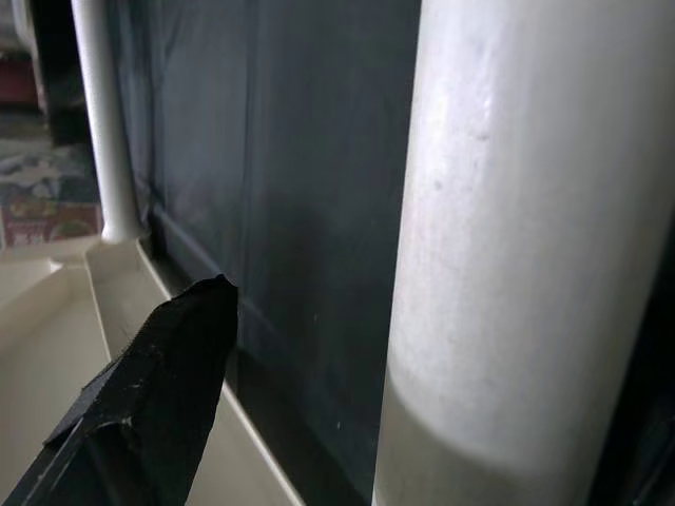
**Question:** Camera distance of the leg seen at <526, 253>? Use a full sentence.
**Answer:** The depth of the leg seen at <526, 253> is 5.8 centimeters.

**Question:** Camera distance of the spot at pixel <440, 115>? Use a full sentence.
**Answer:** The depth of the spot at pixel <440, 115> is 6.1 centimeters.

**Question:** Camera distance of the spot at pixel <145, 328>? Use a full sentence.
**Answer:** The depth of the spot at pixel <145, 328> is 7.8 centimeters.

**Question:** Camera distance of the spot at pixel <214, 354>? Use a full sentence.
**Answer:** The depth of the spot at pixel <214, 354> is 8.7 centimeters.

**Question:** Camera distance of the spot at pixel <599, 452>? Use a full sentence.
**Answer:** The depth of the spot at pixel <599, 452> is 6.8 centimeters.

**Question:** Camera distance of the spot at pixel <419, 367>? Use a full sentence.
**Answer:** The depth of the spot at pixel <419, 367> is 7.0 centimeters.

